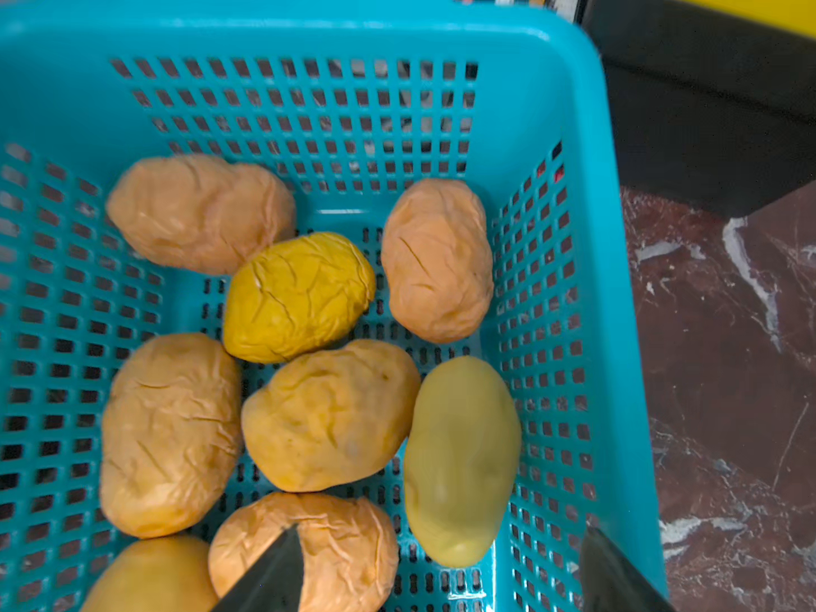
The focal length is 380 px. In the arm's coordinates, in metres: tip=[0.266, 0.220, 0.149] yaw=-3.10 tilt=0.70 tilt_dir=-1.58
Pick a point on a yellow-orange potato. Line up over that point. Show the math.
Yellow-orange potato: pixel (345, 529)
Spot straight below the gripper: (432, 498)
Gap right in the image ≈ -0.040 m
Gap up in the image ≈ -0.015 m
Image right, in the arm's axes = (cos(yaw), sin(yaw)) = (cos(-3.10), sin(-3.10)) = (-0.999, -0.042)
Image up, in the arm's axes = (-sin(yaw), cos(yaw)) = (0.042, -0.999)
Move = gap right · image right + gap up · image up = -0.040 · (-0.999, -0.042) + (-0.015) · (0.042, -0.999) = (0.039, 0.017) m
New position = tip + move = (0.266, 0.220) + (0.039, 0.017) = (0.305, 0.237) m
Distance to move = √(0.039² + 0.017²) = 0.043 m
Already lined up (within 0.02 m)? 0.043 ≥ 0.02, so no
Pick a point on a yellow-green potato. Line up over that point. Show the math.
Yellow-green potato: pixel (150, 599)
Spot straight below the gripper: (432, 498)
Gap right in the image ≈ -0.116 m
Gap up in the image ≈ -0.038 m
Image right, in the arm's axes = (cos(yaw), sin(yaw)) = (cos(-3.10), sin(-3.10)) = (-0.999, -0.042)
Image up, in the arm's axes = (-sin(yaw), cos(yaw)) = (0.042, -0.999)
Move = gap right · image right + gap up · image up = -0.116 · (-0.999, -0.042) + (-0.038) · (0.042, -0.999) = (0.114, 0.043) m
New position = tip + move = (0.266, 0.220) + (0.114, 0.043) = (0.380, 0.263) m
Distance to move = √(0.114² + 0.043²) = 0.122 m
Already lined up (within 0.02 m)? 0.122 ≥ 0.02, so no
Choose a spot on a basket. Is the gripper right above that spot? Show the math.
Basket: pixel (367, 96)
Spot straight below the gripper: (432, 498)
Gap right in the image ≈ -0.036 m
Gap up in the image ≈ 0.177 m
Image right, in the arm's axes = (cos(yaw), sin(yaw)) = (cos(-3.10), sin(-3.10)) = (-0.999, -0.042)
Image up, in the arm's axes = (-sin(yaw), cos(yaw)) = (0.042, -0.999)
Move = gap right · image right + gap up · image up = -0.036 · (-0.999, -0.042) + 0.177 · (0.042, -0.999) = (0.043, -0.175) m
New position = tip + move = (0.266, 0.220) + (0.043, -0.175) = (0.309, 0.045) m
Distance to move = √(0.043² + (-0.175)²) = 0.180 m
Lined up (within 0.02 m)? 0.180 ≥ 0.02, so no
